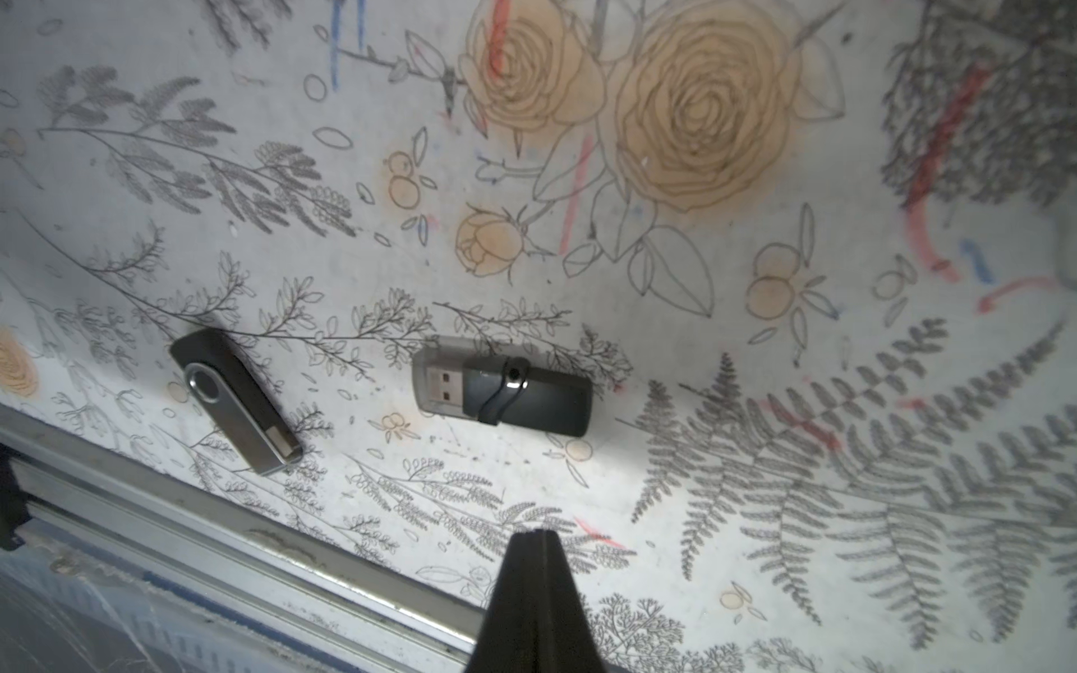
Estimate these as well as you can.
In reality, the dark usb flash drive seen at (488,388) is two centimetres wide.
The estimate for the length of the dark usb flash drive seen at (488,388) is five centimetres.
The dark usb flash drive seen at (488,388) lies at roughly eleven centimetres from the camera.
